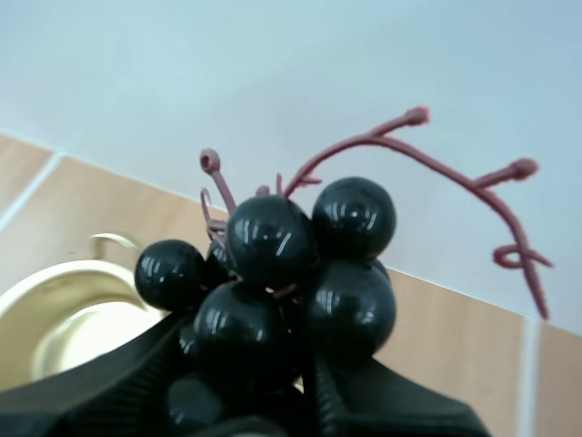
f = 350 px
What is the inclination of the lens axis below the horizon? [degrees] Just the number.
61
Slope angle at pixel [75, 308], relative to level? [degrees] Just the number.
1
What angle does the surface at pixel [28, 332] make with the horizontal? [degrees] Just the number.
24
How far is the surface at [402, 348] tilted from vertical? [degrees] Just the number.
90
